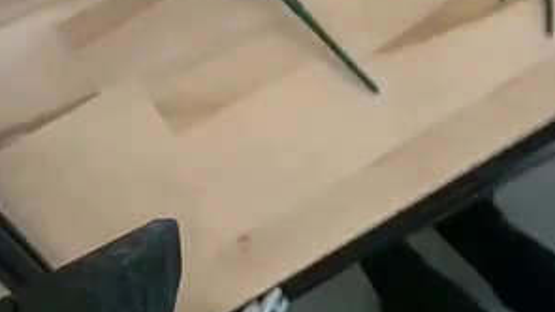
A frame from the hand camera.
> How far away does the spot at pixel (527, 224) sit from the point where this was shot?
1) 1723 mm
2) 2962 mm
1
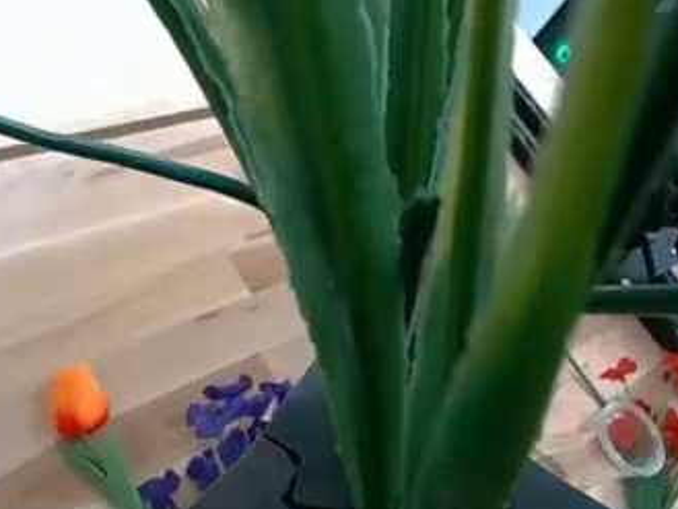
> How far away does the spot at pixel (151, 442) sit from the point where this was shot?
1) 424 mm
2) 787 mm
1
